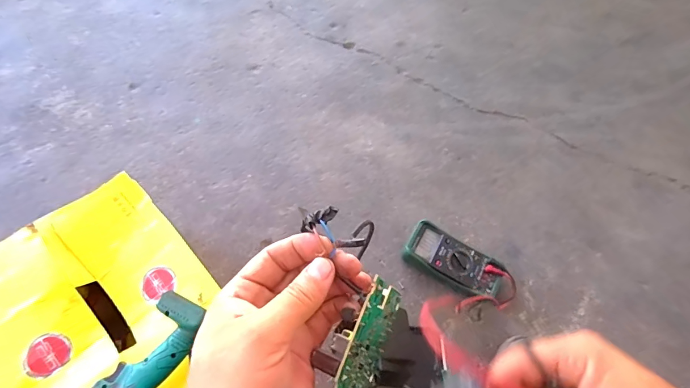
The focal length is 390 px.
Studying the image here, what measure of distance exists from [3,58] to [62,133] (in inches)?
13.26

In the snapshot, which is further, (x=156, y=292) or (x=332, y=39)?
(x=332, y=39)

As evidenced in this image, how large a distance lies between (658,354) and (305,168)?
0.814m

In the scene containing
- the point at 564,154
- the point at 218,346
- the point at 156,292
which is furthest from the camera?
the point at 564,154

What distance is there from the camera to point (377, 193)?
2.863 feet

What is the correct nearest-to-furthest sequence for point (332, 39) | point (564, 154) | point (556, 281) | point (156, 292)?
point (156, 292) → point (556, 281) → point (564, 154) → point (332, 39)

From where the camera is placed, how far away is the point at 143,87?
3.318 ft

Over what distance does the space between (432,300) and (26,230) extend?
713mm

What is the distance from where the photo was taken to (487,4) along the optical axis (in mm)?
1336

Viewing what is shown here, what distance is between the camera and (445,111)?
102.5 centimetres

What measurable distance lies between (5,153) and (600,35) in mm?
1660

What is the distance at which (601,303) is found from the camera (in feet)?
2.620

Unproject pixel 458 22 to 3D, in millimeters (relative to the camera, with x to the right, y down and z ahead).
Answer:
(376, -568, 1297)

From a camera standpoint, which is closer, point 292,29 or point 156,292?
point 156,292

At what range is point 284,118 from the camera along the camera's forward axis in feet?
3.319

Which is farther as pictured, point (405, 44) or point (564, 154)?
point (405, 44)

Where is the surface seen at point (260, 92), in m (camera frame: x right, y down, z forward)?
(-0.225, -0.272, 1.045)

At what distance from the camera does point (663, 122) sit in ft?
3.429

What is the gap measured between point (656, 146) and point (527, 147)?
0.338 meters

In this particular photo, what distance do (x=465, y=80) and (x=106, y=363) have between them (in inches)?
40.37

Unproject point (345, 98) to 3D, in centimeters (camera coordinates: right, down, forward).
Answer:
(0.1, -25.6, 104.9)

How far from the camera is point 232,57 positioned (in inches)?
43.31

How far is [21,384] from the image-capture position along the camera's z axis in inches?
19.76
